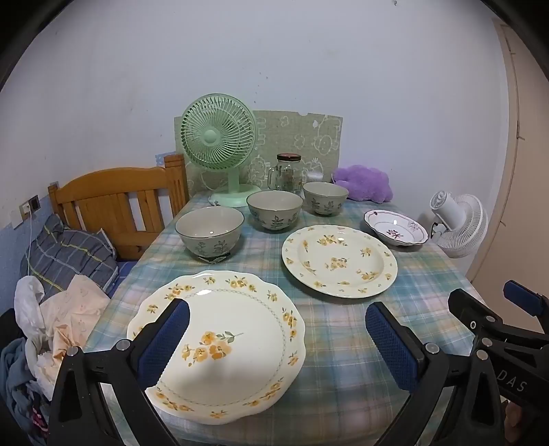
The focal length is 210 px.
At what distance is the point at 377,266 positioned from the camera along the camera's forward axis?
33.6 cm

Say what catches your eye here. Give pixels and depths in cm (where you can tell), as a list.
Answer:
- scalloped plate (237, 343): 22.7 cm
- glass jar (288, 173)
- green fan (220, 137): 44.9 cm
- purple plush (364, 182): 64.1 cm

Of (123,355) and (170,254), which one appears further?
(170,254)

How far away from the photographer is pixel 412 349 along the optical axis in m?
0.063

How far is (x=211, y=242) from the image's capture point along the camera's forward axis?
0.317 meters

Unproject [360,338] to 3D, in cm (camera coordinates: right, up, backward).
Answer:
(10.9, -12.9, -23.8)

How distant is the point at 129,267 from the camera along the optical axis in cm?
76.6

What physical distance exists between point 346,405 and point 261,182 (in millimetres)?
695

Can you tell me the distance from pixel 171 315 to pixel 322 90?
73.9 centimetres

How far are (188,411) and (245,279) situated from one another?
191 mm

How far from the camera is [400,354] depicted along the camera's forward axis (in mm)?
66

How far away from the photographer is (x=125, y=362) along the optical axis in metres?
0.052

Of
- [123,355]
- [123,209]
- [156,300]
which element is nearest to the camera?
[123,355]

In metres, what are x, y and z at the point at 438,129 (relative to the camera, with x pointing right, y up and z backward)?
(0.669, 0.454, -0.587)

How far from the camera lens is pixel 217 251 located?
0.336m

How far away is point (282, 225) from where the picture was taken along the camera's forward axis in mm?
442

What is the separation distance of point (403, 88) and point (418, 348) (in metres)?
0.863

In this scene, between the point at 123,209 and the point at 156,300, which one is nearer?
the point at 156,300
